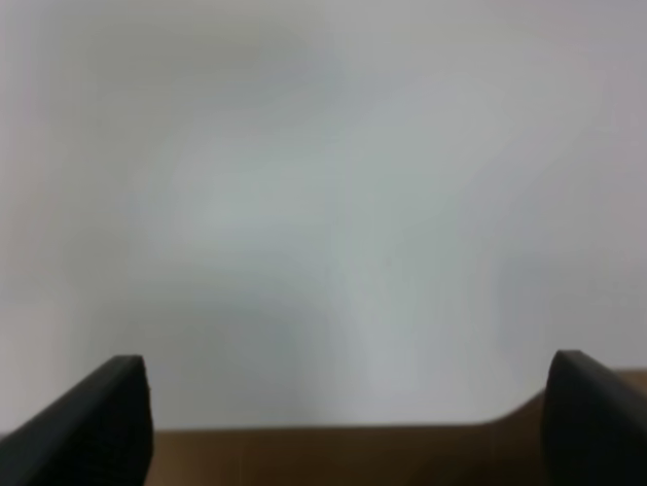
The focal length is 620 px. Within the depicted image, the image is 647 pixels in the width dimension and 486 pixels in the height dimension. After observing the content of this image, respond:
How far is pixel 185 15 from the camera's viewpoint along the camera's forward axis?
1.151ft

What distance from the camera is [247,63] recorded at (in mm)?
350

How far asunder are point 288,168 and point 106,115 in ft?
0.340

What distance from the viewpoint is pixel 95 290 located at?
0.338m

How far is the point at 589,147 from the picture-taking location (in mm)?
359

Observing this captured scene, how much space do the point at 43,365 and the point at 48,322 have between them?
2.2 centimetres

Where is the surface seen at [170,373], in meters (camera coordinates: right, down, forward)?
(-0.081, 0.068, 0.331)

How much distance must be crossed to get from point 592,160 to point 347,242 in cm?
14.7

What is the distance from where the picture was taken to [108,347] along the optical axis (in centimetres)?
33.4

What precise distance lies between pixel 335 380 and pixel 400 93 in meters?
0.163

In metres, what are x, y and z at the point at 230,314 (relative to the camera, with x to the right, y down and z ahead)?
(-0.050, 0.039, 0.341)

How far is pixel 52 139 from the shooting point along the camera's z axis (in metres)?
0.344

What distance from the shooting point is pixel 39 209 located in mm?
341

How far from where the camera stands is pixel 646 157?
1.173 feet

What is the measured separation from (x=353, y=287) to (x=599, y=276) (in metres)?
0.132

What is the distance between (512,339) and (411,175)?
0.104 metres

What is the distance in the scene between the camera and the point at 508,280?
344 millimetres

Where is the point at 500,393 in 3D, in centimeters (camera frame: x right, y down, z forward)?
(9.2, 7.8, 32.7)
